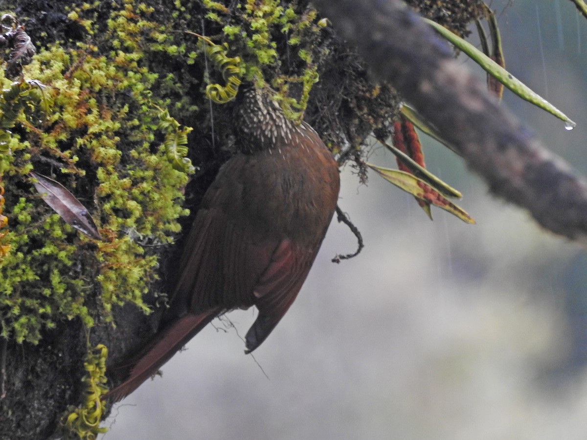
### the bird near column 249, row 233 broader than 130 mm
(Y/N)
N

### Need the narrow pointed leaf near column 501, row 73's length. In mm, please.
95 mm

